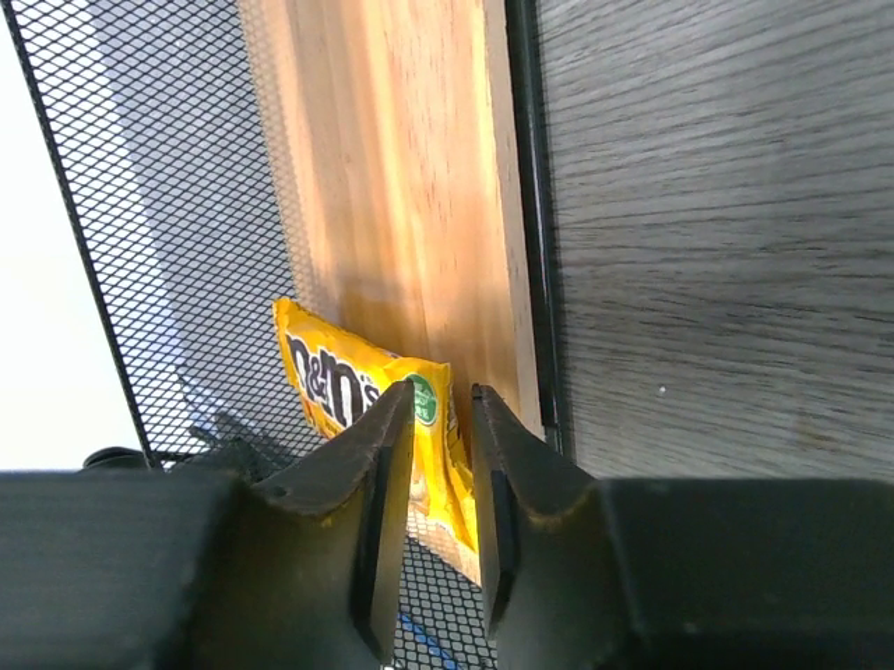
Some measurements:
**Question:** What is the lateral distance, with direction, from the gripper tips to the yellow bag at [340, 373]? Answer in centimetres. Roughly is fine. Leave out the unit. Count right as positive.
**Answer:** -4

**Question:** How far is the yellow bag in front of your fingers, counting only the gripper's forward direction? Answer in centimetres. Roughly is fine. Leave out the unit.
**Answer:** 3

